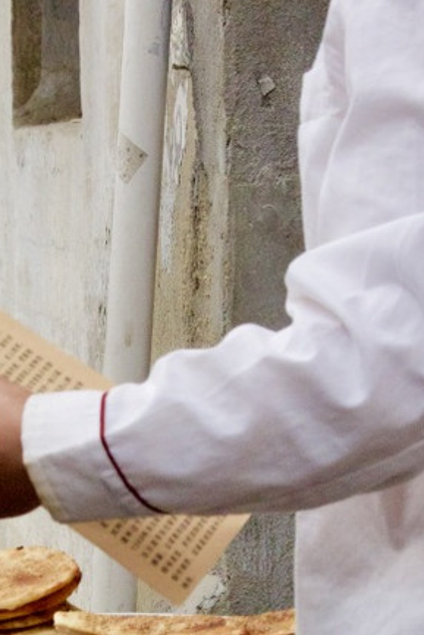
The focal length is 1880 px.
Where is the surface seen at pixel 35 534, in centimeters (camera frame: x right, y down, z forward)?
(-48, 60, 513)

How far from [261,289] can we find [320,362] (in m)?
1.83

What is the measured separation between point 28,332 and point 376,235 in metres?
0.68

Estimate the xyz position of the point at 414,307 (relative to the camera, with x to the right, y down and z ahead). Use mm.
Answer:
(155, -8, 1448)

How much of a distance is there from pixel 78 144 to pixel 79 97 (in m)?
0.67

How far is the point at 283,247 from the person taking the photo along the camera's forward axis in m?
3.28

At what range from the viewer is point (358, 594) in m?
1.69

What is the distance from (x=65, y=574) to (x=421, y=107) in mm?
1353

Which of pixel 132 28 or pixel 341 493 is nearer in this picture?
pixel 341 493

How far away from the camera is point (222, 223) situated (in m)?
3.30

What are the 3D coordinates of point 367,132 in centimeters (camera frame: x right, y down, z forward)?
(12, -15, 151)

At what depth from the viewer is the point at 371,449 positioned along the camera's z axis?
4.87 ft

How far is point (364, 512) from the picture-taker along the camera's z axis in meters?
1.71

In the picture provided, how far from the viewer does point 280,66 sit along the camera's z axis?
10.7 feet

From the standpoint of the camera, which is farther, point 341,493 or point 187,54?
point 187,54

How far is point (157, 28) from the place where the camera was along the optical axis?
137 inches

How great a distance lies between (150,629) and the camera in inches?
99.7

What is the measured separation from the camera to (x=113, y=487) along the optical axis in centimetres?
155

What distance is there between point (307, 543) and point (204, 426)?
1.02 ft

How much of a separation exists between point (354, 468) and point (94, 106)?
3055 mm
